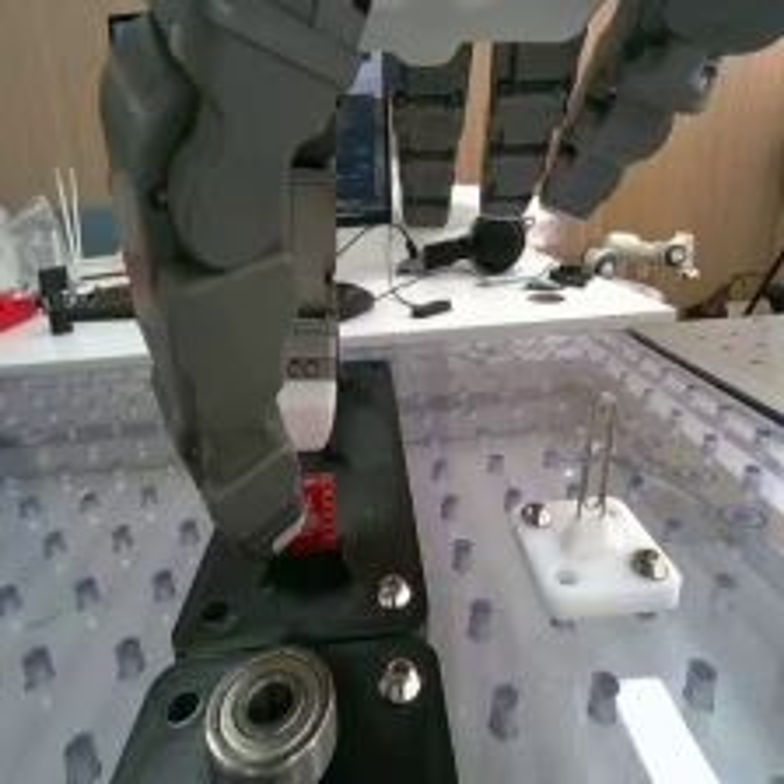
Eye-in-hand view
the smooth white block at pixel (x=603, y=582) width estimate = 39 mm
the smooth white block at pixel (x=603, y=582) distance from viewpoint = 134 mm
